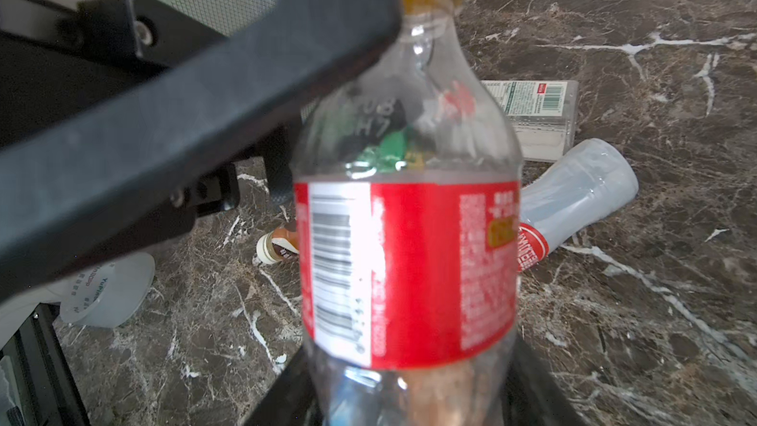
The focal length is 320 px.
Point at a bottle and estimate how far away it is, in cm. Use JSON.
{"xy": [409, 161], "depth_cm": 6.1}
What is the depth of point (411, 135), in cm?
6.3
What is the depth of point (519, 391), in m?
0.07
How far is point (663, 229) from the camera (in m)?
0.26
